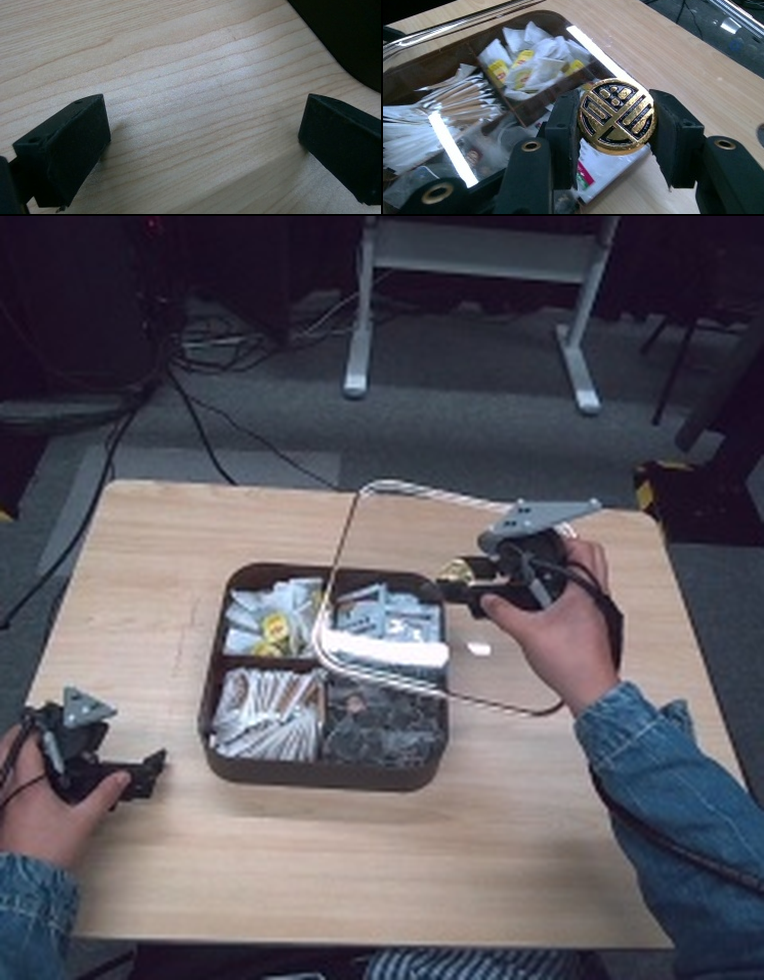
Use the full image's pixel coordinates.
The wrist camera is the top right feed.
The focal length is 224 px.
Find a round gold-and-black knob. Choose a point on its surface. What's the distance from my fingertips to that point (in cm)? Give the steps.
Where the fingertips would meet: pixel (612, 103), depth ≈ 11.2 cm
Round gold-and-black knob: pixel (615, 117), depth ≈ 9.0 cm
Ahead = object depth - fingertip depth = 9.0 - 11.2 = -2.2 cm
Right of the fingertips ≈ 0.0 cm
Down from the fingertips ≈ 0.4 cm
Distance = √(ahead² + right² + down²) = √((-2.2)² + 0.0² + 0.4²) = 2.2 cm
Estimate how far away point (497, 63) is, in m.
0.291
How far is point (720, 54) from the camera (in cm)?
37.3
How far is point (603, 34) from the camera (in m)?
0.391
